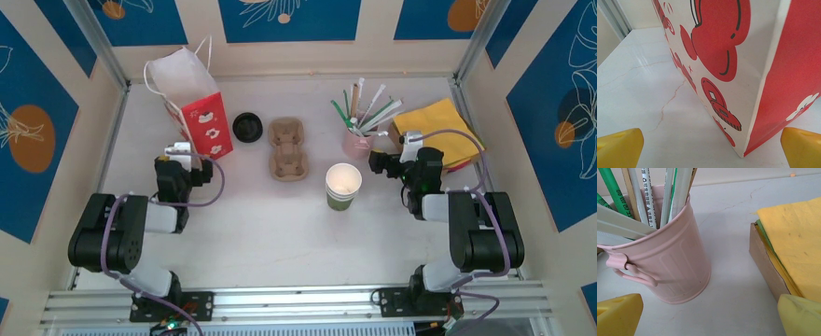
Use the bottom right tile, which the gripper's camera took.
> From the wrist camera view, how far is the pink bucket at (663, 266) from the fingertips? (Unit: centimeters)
I estimate 5.3 centimetres.
